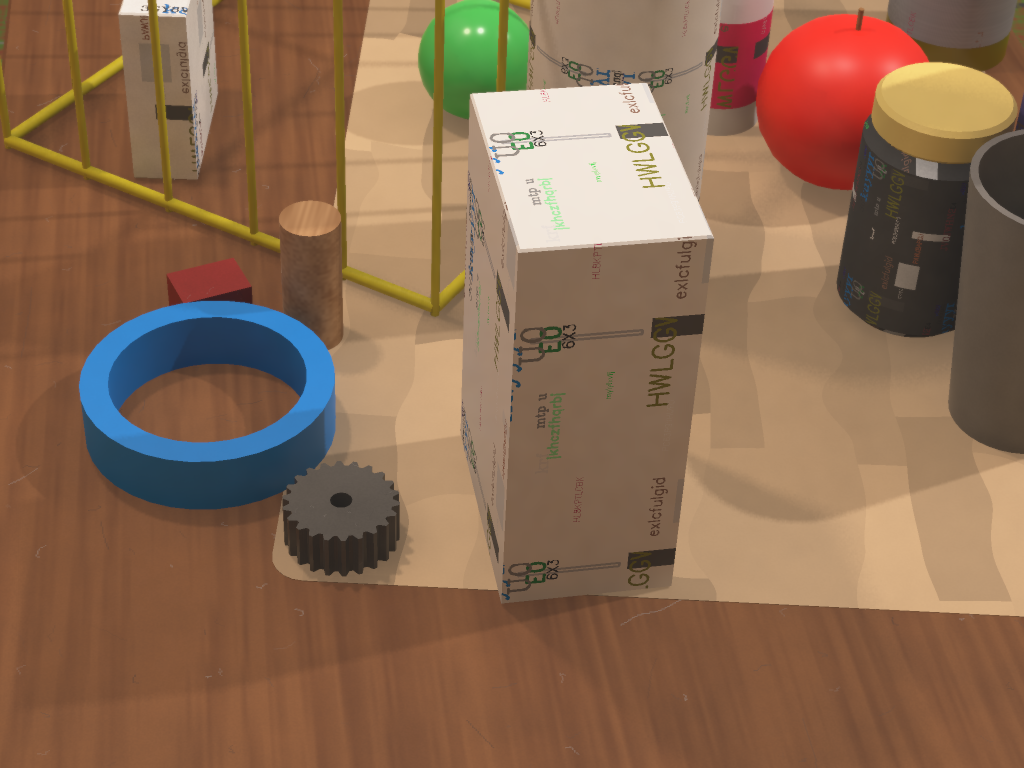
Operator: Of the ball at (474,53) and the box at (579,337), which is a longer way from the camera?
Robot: The ball.
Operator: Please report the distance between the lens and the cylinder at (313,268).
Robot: 81.2 cm.
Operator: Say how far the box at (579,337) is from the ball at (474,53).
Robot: 31.5 cm.
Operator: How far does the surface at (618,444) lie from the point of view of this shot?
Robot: 69.3 cm.
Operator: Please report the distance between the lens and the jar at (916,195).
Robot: 81.2 cm.
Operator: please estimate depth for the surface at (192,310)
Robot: 81.9 cm.
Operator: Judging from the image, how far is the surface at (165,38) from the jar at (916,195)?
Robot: 32.8 cm.
